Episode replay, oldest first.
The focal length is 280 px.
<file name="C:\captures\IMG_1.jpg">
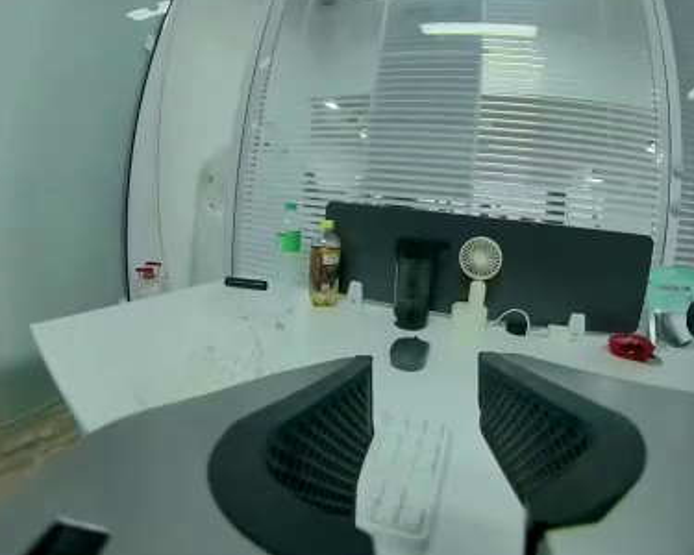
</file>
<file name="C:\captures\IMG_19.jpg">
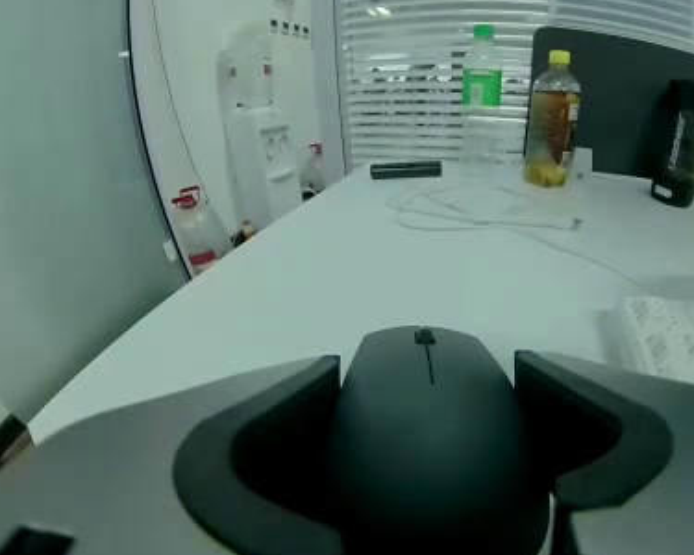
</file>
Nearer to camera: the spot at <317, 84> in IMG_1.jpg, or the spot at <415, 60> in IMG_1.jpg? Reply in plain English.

Looks like the spot at <415, 60> in IMG_1.jpg.

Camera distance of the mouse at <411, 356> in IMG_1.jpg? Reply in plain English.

Looks like 45.0 centimetres.

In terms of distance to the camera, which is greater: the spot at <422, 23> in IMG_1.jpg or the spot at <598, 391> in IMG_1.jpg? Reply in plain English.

The spot at <422, 23> in IMG_1.jpg is further.

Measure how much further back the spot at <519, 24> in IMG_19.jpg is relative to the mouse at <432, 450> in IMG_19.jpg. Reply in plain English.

It's 22.4 centimetres deeper.

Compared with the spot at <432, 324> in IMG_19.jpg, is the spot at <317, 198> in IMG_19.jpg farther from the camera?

Yes

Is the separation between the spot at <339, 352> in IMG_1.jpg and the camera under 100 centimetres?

Yes

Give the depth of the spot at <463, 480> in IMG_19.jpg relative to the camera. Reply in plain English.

6.2 centimetres from the camera.

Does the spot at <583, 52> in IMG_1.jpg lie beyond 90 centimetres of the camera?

No

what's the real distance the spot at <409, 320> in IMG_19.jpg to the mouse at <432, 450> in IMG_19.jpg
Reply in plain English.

approx 11.9 centimetres

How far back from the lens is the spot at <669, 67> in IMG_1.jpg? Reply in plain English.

I'd estimate 26.2 centimetres.

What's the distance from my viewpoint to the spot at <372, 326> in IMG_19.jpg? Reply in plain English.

Somewhere near 18.7 centimetres.

